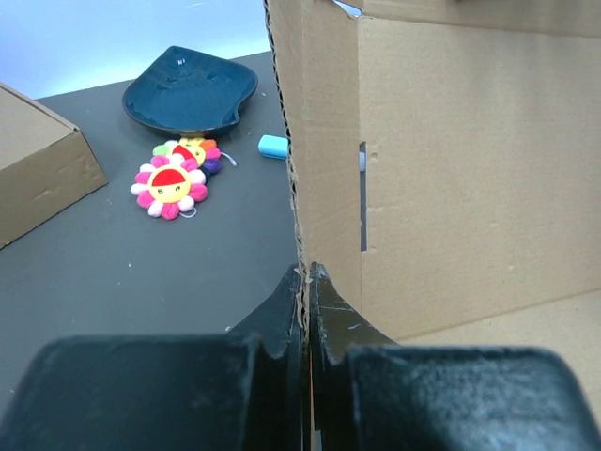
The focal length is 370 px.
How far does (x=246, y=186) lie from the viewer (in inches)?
14.65

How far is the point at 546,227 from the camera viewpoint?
253mm

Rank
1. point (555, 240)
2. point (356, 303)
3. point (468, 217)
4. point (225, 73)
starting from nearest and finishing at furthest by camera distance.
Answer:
1. point (356, 303)
2. point (468, 217)
3. point (555, 240)
4. point (225, 73)

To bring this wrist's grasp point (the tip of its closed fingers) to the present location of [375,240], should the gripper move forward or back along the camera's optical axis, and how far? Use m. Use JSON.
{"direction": "forward", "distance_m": 0.056}

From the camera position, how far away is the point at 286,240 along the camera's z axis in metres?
0.329

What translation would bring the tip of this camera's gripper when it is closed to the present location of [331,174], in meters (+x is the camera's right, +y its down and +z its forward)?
(0.011, -0.044, 0.024)

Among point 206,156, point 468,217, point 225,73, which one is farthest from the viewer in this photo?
point 225,73

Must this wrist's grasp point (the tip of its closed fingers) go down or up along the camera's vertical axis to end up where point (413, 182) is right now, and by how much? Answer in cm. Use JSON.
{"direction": "up", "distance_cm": 4.4}

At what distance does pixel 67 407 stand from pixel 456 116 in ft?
0.733

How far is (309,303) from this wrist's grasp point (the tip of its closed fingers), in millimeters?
47

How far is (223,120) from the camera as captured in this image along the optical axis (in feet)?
1.370

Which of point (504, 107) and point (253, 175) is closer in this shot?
point (504, 107)

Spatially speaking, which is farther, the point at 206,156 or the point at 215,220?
the point at 206,156

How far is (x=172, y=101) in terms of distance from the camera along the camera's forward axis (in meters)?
0.450

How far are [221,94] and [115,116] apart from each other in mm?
133

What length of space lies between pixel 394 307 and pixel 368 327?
0.144m

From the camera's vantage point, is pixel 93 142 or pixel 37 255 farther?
pixel 93 142

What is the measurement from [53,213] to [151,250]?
0.359 ft

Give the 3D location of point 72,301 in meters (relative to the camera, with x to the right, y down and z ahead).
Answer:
(-0.183, 0.059, 0.285)

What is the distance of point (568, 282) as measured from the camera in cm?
27.4

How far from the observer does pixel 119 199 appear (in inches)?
14.12

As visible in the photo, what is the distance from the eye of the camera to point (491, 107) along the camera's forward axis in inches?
8.54

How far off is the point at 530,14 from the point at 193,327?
0.982ft

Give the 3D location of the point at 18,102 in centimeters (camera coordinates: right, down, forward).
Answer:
(-28.3, -12.1, 35.8)

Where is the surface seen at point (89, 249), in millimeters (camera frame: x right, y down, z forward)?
(-189, 20, 318)

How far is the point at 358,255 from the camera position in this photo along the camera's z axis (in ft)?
0.660

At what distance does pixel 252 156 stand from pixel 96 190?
0.530 ft
